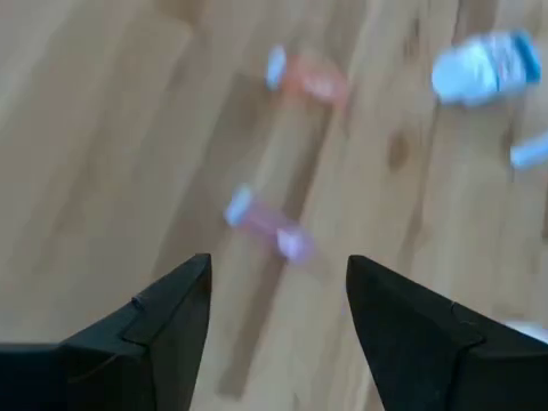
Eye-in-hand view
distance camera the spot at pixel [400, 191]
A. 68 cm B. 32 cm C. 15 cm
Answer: B
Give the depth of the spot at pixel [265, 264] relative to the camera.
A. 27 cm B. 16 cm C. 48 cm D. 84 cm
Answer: A
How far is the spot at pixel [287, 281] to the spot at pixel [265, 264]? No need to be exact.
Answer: 2 cm
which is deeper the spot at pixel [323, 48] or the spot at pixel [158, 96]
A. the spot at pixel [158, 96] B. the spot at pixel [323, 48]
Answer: B
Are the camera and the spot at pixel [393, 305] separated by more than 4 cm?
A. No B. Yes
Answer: B
